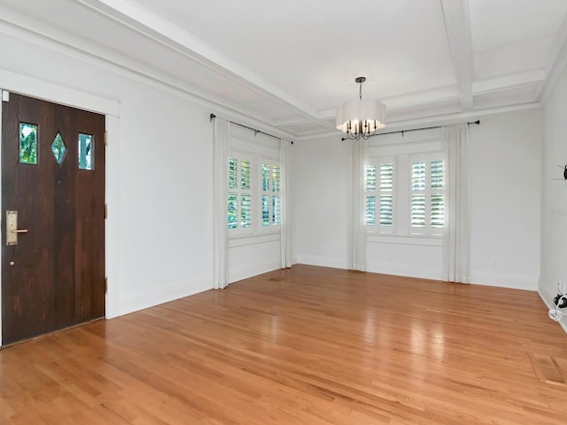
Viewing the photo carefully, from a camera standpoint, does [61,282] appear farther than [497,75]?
No

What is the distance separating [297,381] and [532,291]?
4.71 metres

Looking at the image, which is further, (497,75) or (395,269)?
(395,269)

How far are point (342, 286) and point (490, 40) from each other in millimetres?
3898

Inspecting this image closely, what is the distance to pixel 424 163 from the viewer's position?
6.17 meters

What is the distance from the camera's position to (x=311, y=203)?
7516 mm

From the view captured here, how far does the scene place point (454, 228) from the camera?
5771 mm

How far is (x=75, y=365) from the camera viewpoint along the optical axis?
8.82 feet

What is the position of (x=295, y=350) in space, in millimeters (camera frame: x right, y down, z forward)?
(108, 1300, 3049)

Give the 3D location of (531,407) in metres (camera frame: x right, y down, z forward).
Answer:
(1.66, 1.30, 2.18)

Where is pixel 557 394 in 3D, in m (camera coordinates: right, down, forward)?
(1.95, 1.30, 2.33)

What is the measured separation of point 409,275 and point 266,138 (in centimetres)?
395

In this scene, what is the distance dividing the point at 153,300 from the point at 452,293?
449cm

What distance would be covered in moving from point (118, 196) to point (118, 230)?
0.41 m

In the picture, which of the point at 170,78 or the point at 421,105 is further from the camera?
the point at 421,105

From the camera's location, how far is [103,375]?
2.55 m

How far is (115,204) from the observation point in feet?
12.7

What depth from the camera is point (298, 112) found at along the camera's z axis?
556 cm

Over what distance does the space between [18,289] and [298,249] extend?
18.0ft

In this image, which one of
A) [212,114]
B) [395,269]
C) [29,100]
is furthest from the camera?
[395,269]

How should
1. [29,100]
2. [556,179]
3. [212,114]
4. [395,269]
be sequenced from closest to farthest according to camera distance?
[29,100], [556,179], [212,114], [395,269]

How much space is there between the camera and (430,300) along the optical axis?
15.4 feet

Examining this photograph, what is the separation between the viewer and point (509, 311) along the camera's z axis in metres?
4.19
